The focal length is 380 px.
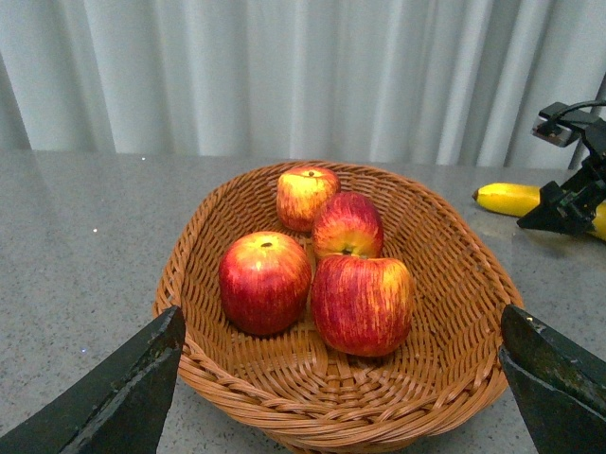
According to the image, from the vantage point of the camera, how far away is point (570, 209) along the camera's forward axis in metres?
0.386

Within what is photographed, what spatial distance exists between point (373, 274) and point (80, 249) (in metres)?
0.322

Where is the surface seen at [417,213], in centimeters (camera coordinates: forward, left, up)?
(38.3, -11.6, 2.0)

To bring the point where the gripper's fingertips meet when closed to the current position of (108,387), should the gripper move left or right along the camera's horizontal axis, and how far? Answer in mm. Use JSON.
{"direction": "left", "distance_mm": 45}

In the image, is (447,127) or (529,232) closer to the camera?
(529,232)

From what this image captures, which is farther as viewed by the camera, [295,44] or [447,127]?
[447,127]

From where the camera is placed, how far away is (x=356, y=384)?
24.5cm

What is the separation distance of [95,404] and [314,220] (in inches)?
11.48

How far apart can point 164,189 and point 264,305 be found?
1.143 feet

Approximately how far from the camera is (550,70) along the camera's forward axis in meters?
0.600

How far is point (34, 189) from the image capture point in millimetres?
530

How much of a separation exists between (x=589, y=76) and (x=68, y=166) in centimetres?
83.8

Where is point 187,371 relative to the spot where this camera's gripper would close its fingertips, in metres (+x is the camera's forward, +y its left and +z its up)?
(0.082, 0.065, -0.046)

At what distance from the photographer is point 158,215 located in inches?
18.49

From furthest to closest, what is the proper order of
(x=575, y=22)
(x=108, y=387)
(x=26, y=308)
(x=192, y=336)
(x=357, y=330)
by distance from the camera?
(x=575, y=22), (x=26, y=308), (x=357, y=330), (x=192, y=336), (x=108, y=387)

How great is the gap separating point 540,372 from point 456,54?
2.057ft

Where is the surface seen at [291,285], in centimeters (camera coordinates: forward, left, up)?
(25.8, 0.8, -3.6)

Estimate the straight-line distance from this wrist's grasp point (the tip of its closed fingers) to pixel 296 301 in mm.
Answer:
166

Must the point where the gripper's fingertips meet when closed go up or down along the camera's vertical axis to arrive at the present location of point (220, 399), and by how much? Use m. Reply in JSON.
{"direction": "down", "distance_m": 0.054}

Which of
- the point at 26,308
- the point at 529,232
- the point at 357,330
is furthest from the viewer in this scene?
the point at 529,232

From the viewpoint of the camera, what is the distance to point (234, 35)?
595 mm

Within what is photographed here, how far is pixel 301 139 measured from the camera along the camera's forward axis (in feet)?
2.161

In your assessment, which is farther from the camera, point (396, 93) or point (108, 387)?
point (396, 93)

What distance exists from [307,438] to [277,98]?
22.80 inches

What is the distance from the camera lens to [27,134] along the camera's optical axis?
2.187 ft

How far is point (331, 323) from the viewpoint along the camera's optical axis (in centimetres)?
24.5

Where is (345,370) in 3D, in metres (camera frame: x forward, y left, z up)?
(0.255, -0.029, -0.093)
